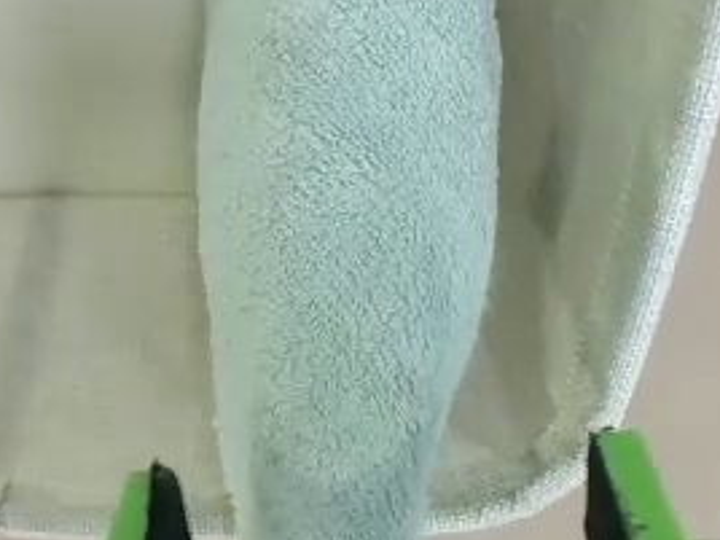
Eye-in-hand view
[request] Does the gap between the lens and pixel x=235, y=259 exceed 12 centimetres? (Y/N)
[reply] Y.
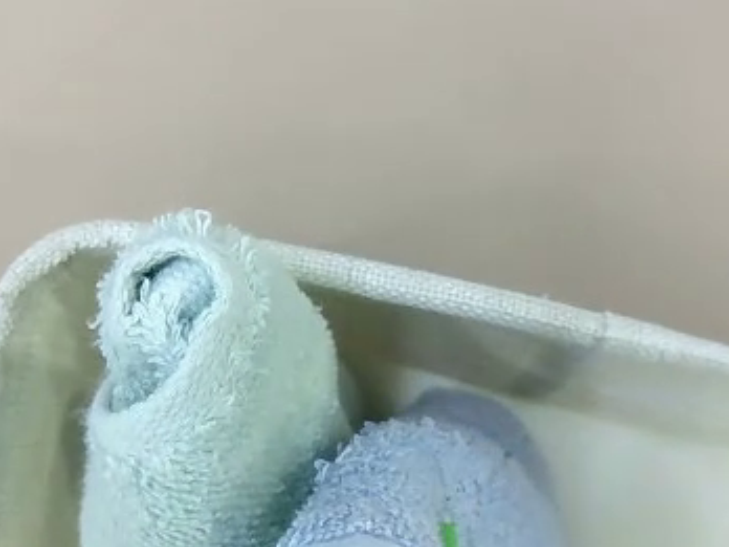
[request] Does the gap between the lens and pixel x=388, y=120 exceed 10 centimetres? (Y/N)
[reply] Y.
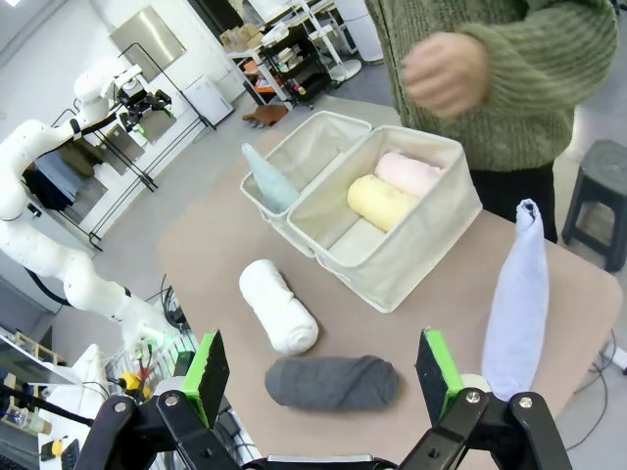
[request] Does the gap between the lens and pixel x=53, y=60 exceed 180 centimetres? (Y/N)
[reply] Y.
